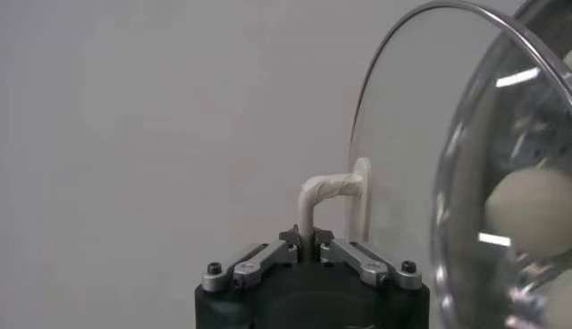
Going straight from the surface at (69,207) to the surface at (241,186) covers 319 millimetres.
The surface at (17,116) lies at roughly 536 millimetres from the camera.
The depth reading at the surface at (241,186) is 513 millimetres.
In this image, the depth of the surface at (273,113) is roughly 509 millimetres.
